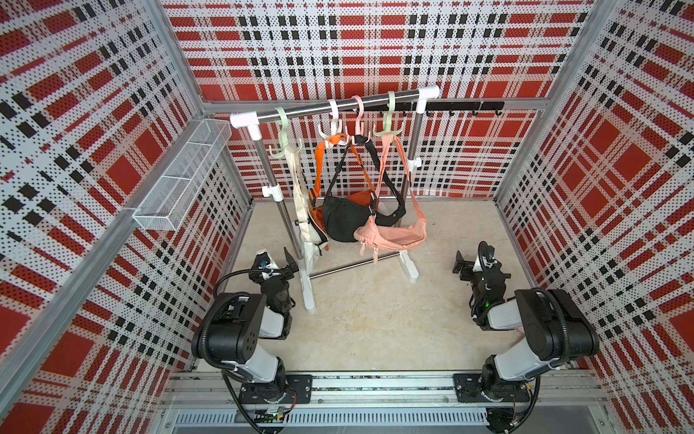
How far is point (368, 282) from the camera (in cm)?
97.2
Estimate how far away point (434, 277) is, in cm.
97.5
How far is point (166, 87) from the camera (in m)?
0.773
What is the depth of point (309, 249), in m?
0.762
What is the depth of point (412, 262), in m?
0.973
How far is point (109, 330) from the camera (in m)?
0.592
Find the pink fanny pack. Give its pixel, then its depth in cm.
(375, 234), 80.1 cm
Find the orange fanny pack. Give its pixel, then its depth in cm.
(318, 210), 82.9 cm
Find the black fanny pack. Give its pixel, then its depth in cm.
(342, 218), 83.4 cm
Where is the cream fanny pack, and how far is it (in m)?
(310, 236), 0.741 m
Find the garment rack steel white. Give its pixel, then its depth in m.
(273, 192), 0.703 m
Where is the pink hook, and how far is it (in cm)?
(359, 130), 64.9 cm
